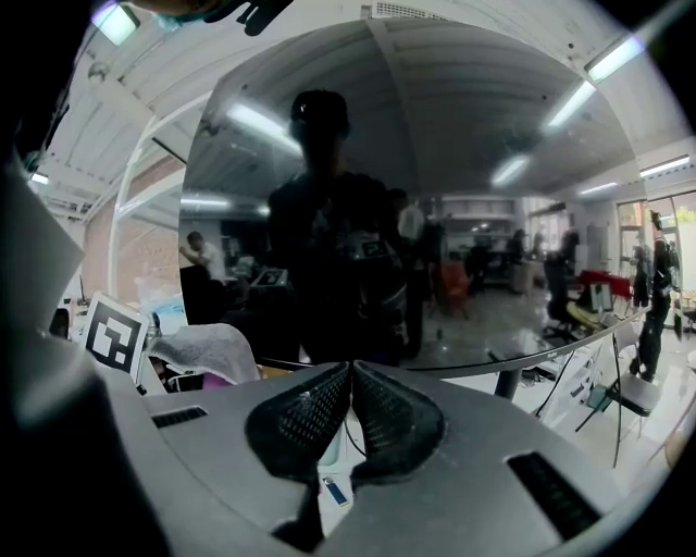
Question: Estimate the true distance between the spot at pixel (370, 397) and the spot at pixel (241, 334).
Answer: Close to 20.4 cm.

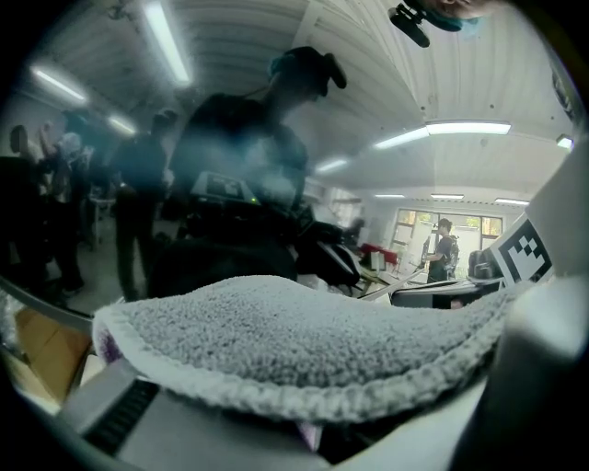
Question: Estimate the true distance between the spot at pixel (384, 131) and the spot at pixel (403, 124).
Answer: Close to 34.2 cm.

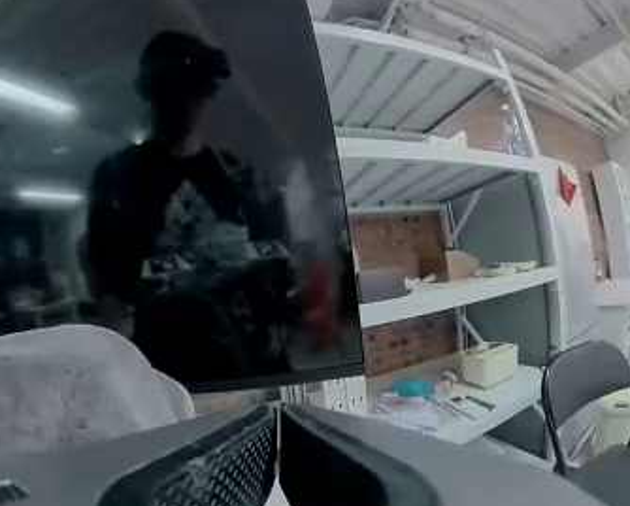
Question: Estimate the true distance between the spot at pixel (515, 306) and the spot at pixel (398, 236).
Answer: Close to 69.4 cm.

